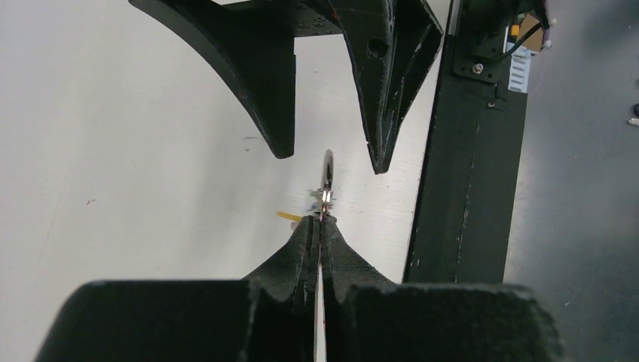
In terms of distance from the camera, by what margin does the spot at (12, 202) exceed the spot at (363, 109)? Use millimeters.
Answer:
247mm
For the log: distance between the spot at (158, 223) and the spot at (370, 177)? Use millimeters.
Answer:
278mm
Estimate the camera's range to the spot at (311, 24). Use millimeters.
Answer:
184mm
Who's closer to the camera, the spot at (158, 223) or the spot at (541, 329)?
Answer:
the spot at (541, 329)
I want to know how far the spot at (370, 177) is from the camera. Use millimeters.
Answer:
438mm
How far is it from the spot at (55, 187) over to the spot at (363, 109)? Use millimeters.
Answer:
439mm
